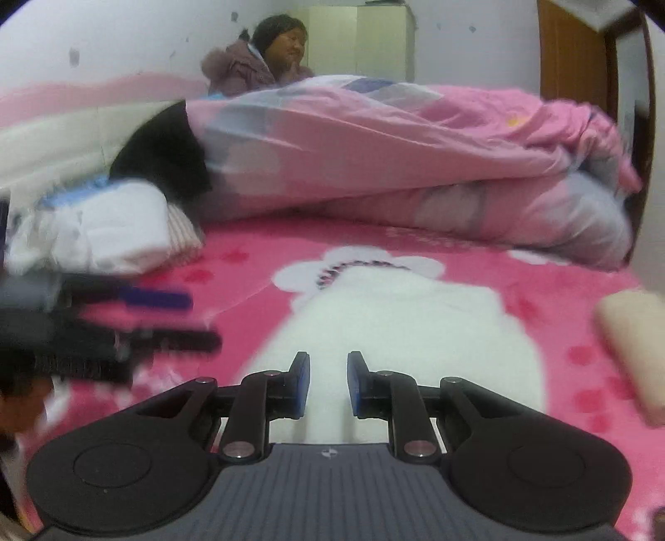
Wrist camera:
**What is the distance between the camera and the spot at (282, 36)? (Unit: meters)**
0.768 m

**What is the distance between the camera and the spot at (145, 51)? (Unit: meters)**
0.793 m

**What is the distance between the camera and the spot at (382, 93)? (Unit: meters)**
0.402 m

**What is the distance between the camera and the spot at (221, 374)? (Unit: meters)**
0.238 m

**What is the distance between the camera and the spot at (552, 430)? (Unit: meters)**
0.052 m

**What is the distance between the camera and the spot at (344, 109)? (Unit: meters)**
0.405 m

